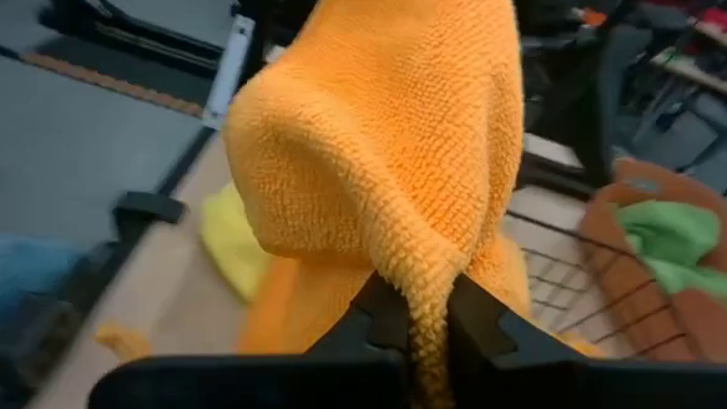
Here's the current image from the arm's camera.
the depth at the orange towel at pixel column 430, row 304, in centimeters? 8 centimeters
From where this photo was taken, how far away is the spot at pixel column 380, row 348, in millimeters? 60 millimeters
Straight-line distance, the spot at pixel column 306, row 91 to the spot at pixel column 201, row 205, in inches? 14 inches
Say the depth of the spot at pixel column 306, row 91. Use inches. 4 inches
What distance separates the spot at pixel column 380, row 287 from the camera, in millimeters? 83 millimeters
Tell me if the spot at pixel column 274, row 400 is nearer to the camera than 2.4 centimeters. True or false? False
